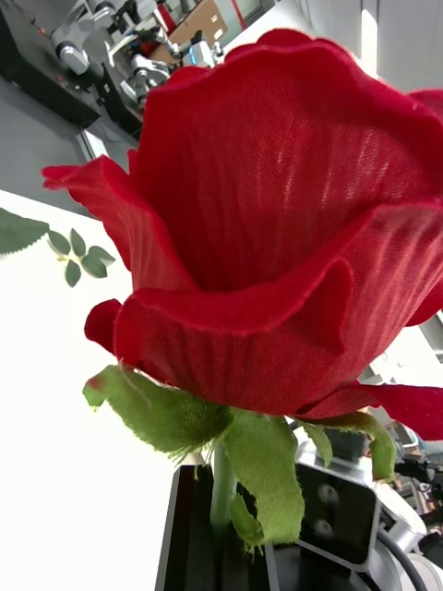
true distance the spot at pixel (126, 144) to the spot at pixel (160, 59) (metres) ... 1.5
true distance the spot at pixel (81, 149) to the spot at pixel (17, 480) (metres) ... 2.6
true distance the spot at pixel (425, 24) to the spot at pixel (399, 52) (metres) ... 0.6
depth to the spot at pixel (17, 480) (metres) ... 0.3
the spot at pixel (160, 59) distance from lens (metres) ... 4.0
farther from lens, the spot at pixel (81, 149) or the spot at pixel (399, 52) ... spot at pixel (399, 52)
